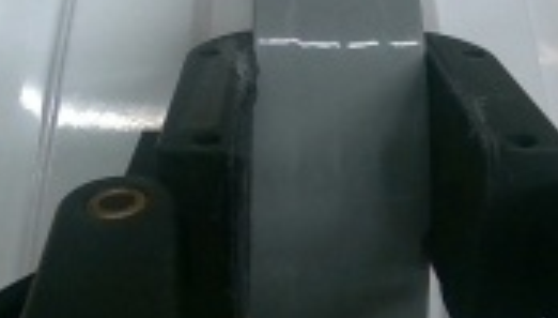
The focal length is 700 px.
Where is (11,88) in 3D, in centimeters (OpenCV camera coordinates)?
(-5.5, -1.4, 14.0)

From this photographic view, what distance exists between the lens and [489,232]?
3.08 inches

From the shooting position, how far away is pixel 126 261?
65 millimetres

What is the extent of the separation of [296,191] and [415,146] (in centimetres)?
1.7

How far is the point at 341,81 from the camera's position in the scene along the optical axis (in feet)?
0.30

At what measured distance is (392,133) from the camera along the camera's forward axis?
0.306ft

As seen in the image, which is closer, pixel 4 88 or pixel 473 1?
pixel 4 88

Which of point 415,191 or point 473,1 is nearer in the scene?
point 415,191

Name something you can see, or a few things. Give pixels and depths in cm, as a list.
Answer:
- grey handle [338,56]: 9.2 cm

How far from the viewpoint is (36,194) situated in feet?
0.43

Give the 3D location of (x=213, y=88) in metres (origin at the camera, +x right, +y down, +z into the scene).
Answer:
(-0.008, -0.009, 0.089)

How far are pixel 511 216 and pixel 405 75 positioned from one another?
0.082 ft

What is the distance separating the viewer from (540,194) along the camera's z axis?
7.7 cm

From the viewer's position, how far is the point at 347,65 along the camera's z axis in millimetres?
92

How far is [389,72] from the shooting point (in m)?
0.09

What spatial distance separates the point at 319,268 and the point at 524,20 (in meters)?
0.12

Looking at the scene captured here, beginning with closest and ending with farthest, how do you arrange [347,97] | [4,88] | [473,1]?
[347,97] < [4,88] < [473,1]
